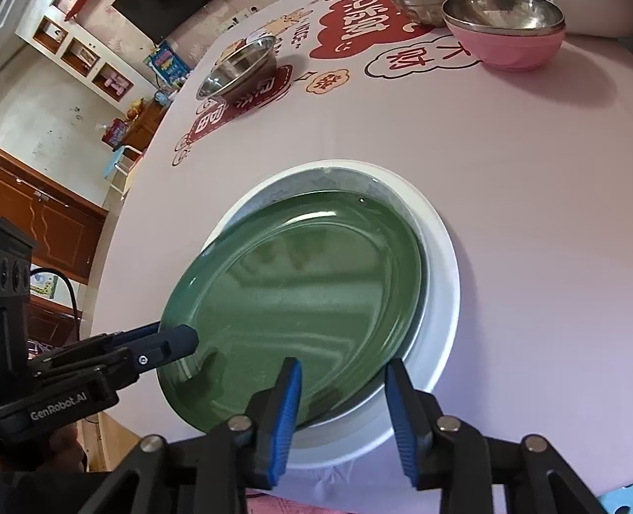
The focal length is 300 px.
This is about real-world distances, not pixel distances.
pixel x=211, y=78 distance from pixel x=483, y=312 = 19.9 inches
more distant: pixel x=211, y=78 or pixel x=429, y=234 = pixel x=211, y=78
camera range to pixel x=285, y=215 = 8.4 inches
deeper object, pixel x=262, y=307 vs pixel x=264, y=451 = pixel x=262, y=307
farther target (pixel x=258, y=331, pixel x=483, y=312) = pixel x=258, y=331
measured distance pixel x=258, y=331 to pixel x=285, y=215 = 3.3 inches
